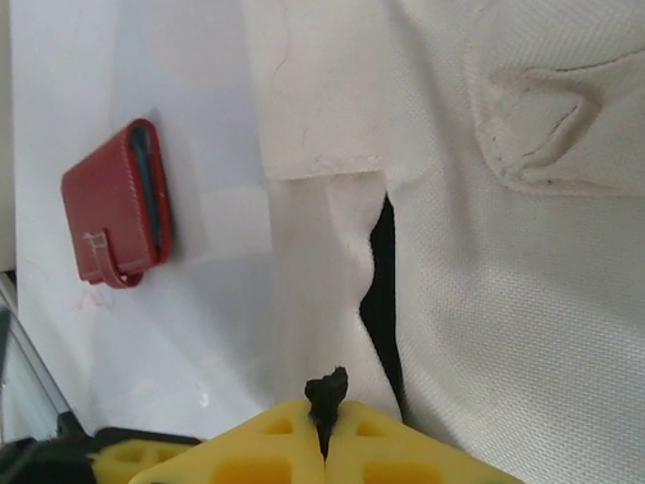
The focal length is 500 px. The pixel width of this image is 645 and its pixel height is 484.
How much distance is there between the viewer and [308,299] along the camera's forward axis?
0.610 ft

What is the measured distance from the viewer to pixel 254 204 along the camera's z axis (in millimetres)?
212

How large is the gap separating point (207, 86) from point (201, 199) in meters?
0.052

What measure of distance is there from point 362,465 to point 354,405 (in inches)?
0.78

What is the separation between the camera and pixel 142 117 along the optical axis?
0.267m

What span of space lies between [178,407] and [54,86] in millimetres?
237

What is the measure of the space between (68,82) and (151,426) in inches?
9.13

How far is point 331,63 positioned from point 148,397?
247 mm

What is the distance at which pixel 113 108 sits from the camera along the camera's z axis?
29.0cm

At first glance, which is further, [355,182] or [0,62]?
[0,62]

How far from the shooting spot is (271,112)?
0.627 feet

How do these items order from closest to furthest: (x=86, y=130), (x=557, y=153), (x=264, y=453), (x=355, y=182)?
(x=264, y=453) < (x=557, y=153) < (x=355, y=182) < (x=86, y=130)

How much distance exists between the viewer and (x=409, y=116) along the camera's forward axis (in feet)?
0.449

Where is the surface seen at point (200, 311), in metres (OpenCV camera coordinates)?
(-0.062, 0.035, 0.256)

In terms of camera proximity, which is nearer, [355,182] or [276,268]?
[355,182]

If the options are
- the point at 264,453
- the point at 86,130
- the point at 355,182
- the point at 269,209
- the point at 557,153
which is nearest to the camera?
the point at 264,453

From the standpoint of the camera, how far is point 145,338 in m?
0.307

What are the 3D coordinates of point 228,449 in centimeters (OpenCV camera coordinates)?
(-1.4, 3.0, 7.2)

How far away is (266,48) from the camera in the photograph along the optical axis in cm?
18.8

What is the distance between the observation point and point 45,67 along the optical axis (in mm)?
354

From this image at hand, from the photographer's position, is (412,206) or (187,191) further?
(187,191)

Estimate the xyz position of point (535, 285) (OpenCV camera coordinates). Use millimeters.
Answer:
(50, 10, 117)

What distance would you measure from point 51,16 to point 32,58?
5.3 cm
